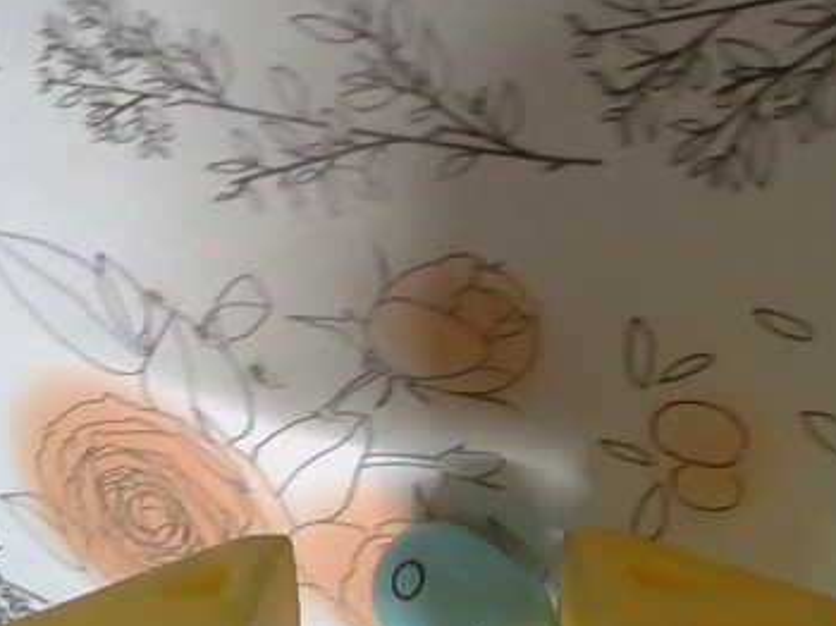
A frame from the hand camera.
the mint-teal earbud seen at (466, 610) in-plane fingertip correction = 0.4 cm to the right and 0.8 cm down.
